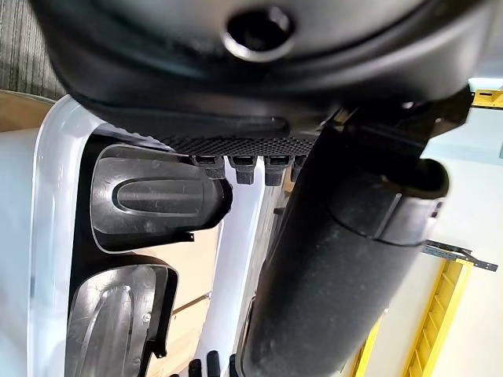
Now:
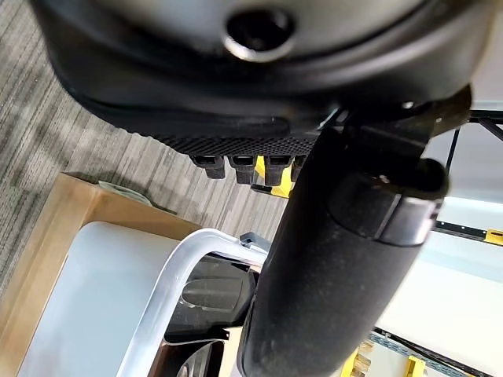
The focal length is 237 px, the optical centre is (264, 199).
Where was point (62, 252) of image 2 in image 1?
out of view
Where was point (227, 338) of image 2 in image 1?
[192, 239]
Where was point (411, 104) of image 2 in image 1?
on the gripper
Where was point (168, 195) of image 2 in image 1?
hidden
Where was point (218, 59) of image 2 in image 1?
on the gripper
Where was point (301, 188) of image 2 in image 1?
on the gripper
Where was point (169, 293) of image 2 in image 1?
[69, 187]
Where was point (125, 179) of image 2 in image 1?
[37, 87]
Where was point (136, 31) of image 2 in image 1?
on the gripper
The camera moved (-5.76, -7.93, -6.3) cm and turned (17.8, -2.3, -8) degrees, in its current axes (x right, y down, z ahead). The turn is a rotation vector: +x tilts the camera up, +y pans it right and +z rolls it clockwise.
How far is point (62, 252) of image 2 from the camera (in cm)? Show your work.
Match in image 1: out of view, so can't triangulate
Depth ≈ 43.2 cm
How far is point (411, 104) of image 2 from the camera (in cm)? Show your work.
Match in image 1: it moves with the camera, so can't triangulate
Depth ≈ 5.2 cm
